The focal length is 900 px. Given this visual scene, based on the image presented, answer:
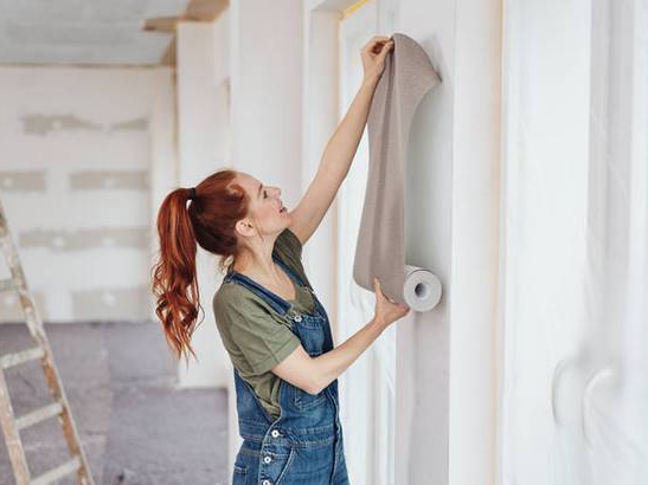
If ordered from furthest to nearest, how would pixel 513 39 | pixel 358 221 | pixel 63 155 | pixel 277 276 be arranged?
pixel 63 155 > pixel 358 221 > pixel 277 276 > pixel 513 39

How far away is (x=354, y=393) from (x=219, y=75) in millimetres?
3964

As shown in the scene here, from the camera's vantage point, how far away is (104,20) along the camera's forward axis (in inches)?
247

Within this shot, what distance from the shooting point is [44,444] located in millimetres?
5062

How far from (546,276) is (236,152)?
2.09 meters

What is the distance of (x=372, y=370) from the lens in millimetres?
2846

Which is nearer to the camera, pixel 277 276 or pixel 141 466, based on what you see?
pixel 277 276

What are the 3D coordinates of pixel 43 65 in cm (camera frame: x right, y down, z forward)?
(-279, -176, 896)

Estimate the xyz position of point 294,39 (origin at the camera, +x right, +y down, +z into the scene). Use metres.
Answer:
(-0.12, -0.80, 3.52)

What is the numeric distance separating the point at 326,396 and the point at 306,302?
22cm

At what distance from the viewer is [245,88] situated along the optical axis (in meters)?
3.45

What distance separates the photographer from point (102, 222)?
9248 millimetres

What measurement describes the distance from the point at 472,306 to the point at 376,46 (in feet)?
2.00

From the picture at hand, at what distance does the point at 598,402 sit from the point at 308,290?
2.98 ft

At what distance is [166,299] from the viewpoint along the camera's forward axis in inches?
79.3

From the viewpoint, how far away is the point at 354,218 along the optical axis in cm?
290

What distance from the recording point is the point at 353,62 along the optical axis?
2915mm

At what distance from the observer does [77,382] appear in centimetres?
661

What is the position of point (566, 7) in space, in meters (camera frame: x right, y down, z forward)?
(0.40, -0.39, 1.48)

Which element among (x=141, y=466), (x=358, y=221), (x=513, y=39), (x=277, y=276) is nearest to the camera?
(x=513, y=39)

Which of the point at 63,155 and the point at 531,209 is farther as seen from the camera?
the point at 63,155

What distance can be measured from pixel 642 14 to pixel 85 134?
27.7ft

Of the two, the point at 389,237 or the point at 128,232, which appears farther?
the point at 128,232
